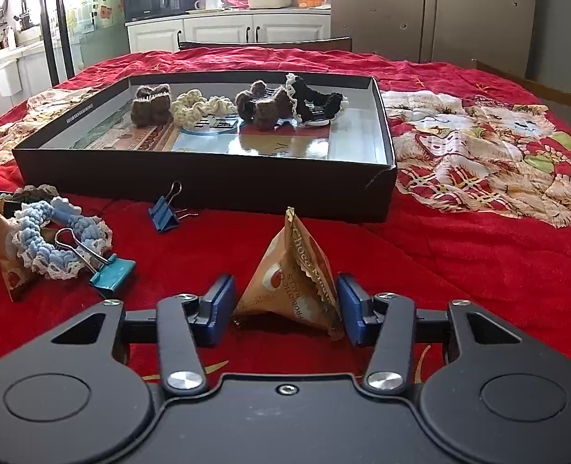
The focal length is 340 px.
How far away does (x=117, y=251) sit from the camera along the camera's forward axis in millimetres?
195

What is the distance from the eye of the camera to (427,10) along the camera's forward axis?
109.2 centimetres

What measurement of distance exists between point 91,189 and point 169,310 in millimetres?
200

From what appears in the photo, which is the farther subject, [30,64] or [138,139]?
[30,64]

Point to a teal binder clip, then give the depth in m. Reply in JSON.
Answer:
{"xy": [110, 272], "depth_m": 0.166}

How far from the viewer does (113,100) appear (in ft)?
1.198

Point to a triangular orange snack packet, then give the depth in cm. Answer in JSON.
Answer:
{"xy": [293, 283], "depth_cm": 12.6}

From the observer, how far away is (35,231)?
15.7 centimetres

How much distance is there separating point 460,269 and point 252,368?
0.409ft

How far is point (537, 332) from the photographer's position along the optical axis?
0.448 feet

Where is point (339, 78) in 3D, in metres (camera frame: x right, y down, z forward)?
(0.061, -0.172, 0.353)

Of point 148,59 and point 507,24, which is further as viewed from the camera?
point 507,24

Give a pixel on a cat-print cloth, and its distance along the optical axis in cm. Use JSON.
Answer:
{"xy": [495, 153], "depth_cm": 28.8}

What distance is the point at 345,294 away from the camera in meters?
0.115

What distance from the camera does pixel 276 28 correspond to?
161.7cm

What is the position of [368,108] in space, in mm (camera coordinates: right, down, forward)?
(89, -131, 343)

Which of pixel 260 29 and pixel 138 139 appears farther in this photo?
pixel 260 29

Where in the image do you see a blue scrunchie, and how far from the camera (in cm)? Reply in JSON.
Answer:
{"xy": [56, 238], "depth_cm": 15.7}

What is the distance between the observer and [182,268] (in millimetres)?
184

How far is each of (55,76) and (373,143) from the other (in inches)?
79.11

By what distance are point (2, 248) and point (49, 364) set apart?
0.153 m
